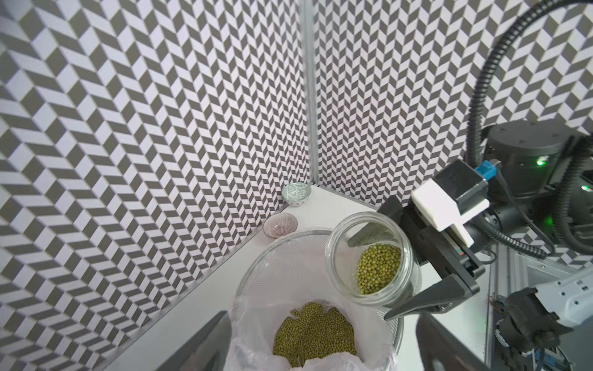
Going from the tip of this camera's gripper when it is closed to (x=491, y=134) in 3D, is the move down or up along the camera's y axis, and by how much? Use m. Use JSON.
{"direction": "up", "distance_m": 0.110}

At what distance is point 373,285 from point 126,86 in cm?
49.1

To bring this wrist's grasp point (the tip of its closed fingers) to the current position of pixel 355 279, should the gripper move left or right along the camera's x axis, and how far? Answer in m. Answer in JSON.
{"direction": "right", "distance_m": 0.051}

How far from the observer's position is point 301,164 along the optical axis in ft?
2.828

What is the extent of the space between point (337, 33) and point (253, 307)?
2.308ft

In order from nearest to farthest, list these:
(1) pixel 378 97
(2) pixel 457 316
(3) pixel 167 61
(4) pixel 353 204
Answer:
(3) pixel 167 61
(2) pixel 457 316
(1) pixel 378 97
(4) pixel 353 204

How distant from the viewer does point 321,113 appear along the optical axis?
782 mm

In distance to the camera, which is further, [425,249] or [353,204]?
[353,204]

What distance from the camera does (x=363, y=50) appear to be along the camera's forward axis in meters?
0.605

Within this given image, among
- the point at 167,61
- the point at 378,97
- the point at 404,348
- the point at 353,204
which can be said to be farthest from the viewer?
the point at 353,204

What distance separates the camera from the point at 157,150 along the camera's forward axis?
425mm

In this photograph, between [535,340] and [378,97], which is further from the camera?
[378,97]

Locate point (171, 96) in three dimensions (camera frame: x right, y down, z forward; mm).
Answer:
(-280, -186, 416)

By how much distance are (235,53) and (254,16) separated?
9.9 cm

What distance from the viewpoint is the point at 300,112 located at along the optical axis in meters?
0.752

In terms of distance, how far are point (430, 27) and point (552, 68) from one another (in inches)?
10.22

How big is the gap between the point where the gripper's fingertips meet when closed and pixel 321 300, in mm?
398

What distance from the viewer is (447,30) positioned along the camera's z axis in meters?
0.491

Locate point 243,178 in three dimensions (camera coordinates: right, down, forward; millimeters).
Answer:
(-204, -49, 626)

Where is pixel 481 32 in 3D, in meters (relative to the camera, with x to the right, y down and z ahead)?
(0.375, -0.342, 0.461)

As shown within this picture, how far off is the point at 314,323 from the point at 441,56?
66.8 cm

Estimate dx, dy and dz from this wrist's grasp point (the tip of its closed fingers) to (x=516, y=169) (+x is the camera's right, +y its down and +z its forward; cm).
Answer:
(19.2, -7.5, 9.9)

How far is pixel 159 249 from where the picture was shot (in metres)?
0.489

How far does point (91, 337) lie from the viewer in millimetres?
429

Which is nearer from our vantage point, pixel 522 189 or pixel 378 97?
pixel 522 189

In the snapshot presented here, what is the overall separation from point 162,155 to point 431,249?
1.664 ft

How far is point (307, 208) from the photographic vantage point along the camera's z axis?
807 millimetres
